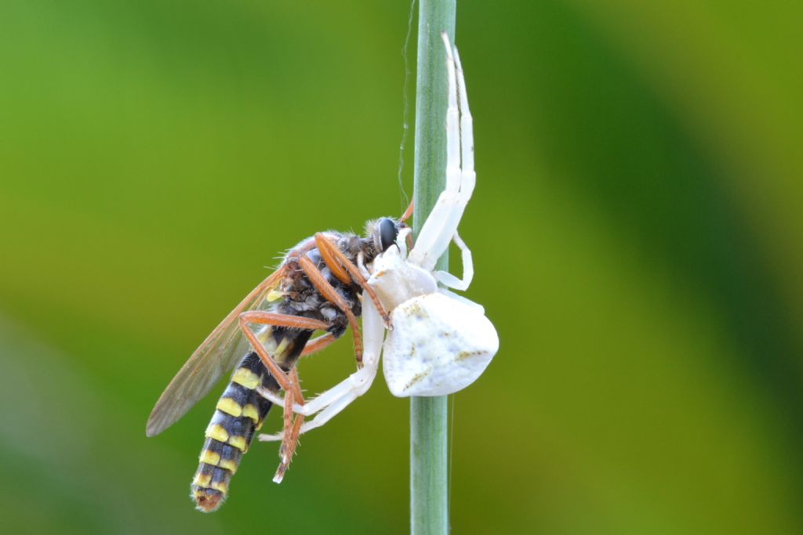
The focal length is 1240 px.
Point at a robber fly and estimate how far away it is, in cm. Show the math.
Position in the image: (273, 349)
Endpoints: (191, 497), (410, 205)
Size in pixels = sqrt((410 - 191)**2 + (497 - 205)**2) = 365 px
True size ~ 1.7 cm
Depth = focal length * true size / size in pixels = 1240 * 1.7 / 365 = 5.8 cm
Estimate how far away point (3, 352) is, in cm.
7.7
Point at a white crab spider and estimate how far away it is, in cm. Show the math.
Position in the image: (413, 295)
Endpoints: (391, 392), (456, 48)
Size in pixels = sqrt((456 - 391)**2 + (392 - 48)**2) = 350 px
True size ~ 1.4 cm
Depth = focal length * true size / size in pixels = 1240 * 1.4 / 350 = 5.0 cm
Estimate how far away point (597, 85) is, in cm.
7.5
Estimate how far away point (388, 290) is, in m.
0.05
